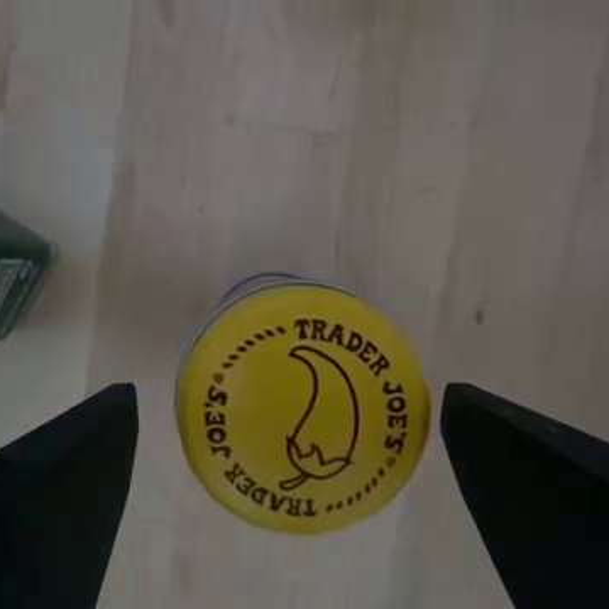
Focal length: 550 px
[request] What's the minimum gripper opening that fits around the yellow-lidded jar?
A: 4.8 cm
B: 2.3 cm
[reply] A
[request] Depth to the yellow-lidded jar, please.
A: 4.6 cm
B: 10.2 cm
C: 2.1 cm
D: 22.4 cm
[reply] B
